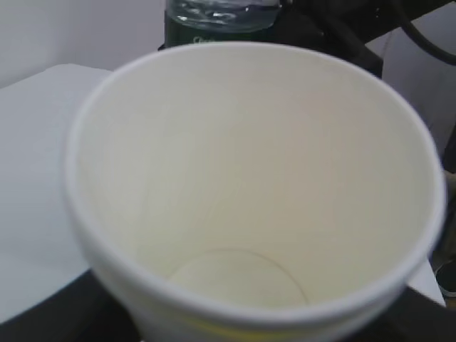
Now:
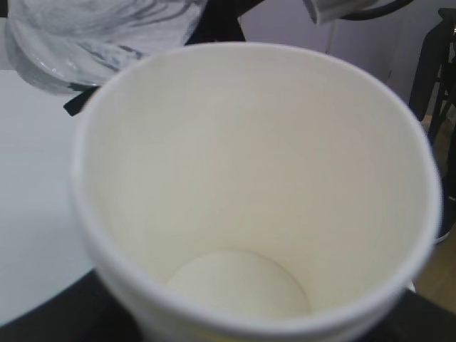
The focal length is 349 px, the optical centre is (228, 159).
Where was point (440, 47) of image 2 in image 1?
out of view
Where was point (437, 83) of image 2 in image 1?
out of view
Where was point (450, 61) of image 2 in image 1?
out of view
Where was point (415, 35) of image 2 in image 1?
out of view
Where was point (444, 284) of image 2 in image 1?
out of view
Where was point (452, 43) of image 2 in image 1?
out of view
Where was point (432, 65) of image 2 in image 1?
out of view
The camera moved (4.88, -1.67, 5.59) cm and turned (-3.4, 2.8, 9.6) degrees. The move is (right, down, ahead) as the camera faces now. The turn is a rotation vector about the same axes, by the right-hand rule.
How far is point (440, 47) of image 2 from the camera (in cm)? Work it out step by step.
In image 1: out of view, so can't triangulate
Estimated depth: about 99.6 cm
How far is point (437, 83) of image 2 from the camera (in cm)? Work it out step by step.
In image 1: out of view, so can't triangulate
Estimated depth: about 106.2 cm
